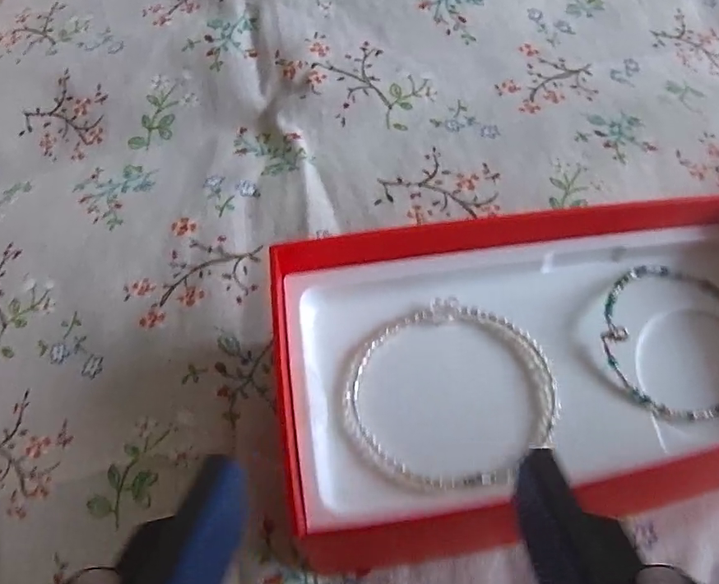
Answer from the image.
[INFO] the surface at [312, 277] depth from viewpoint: 19 centimetres
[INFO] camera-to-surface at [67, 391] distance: 21 centimetres
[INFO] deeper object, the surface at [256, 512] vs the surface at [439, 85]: the surface at [439, 85]
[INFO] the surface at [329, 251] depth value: 18 centimetres
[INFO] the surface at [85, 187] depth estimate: 27 centimetres
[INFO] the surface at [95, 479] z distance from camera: 19 centimetres
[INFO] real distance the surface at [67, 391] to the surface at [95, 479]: 4 centimetres
